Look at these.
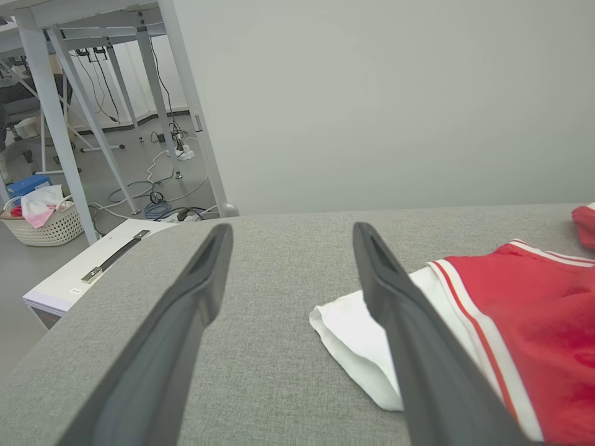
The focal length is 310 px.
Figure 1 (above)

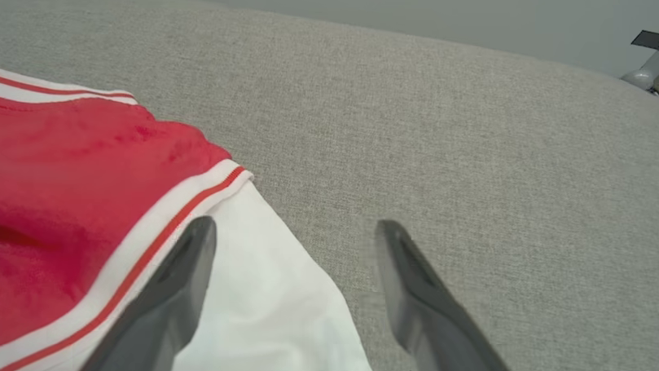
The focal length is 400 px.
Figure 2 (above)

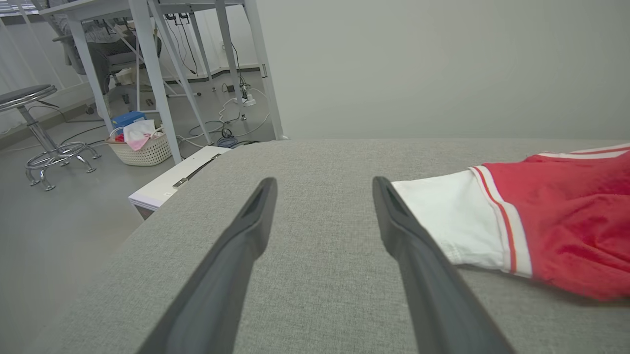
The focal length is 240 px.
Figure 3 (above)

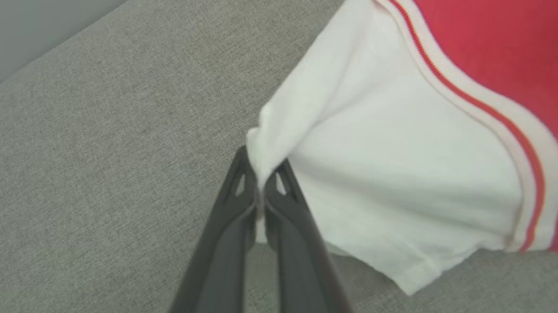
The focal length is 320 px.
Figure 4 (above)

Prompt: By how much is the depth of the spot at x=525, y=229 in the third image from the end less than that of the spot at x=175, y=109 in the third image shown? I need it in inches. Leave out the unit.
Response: 73.2

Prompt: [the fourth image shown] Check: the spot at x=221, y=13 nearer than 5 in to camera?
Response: no

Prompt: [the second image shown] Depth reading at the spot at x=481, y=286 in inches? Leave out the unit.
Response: 7.7

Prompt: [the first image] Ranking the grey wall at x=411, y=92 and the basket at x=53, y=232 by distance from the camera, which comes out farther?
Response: basket

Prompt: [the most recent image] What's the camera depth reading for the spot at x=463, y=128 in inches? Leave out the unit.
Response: 5.5

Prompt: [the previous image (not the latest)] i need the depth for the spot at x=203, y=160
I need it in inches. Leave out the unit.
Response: 33.2

